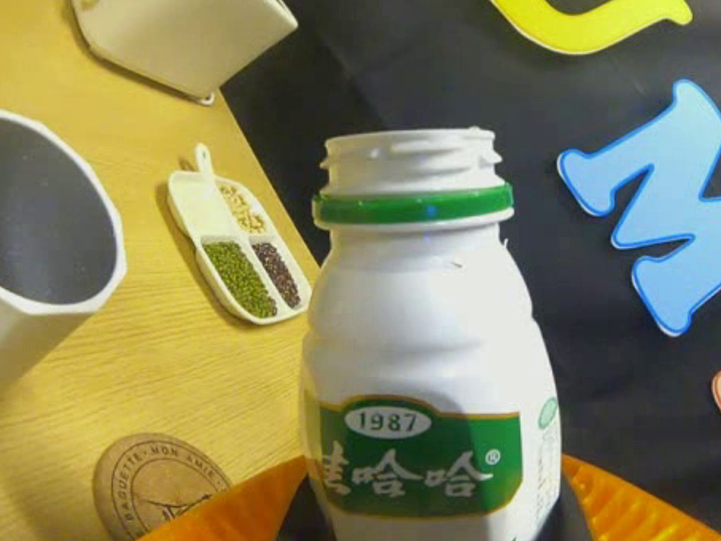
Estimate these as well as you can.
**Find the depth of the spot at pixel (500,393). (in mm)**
The spot at pixel (500,393) sits about 89 millimetres away.

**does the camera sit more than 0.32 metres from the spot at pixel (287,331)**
yes

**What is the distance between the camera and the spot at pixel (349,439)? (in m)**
Looks like 0.092 metres.

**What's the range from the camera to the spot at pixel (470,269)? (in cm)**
9.4 centimetres or so.

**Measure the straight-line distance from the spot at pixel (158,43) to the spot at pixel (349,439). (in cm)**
roughly 64.2 centimetres

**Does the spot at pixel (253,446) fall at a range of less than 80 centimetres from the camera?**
yes

